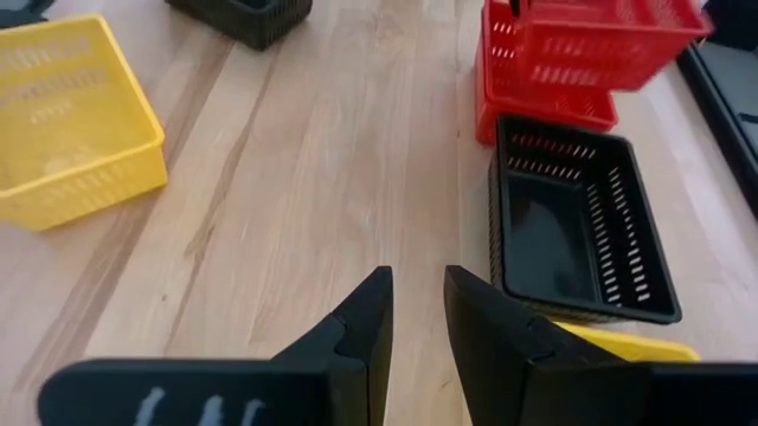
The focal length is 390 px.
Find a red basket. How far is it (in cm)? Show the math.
Location: (598, 43)
Opposite edges: (520, 44), (686, 44)
Size in the image = 686 - 520 = 166 px
Actual size ≈ 10.8 cm
Distance = focal length × actual size / size in the image = 390 × 10.8 / 166 = 25.4 cm
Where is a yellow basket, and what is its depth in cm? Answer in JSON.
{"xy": [79, 126], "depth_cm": 30.4}
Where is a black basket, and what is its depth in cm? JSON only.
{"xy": [577, 260], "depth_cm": 30.5}
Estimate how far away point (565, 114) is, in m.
0.307
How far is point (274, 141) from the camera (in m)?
0.327
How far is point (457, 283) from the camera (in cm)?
9.1
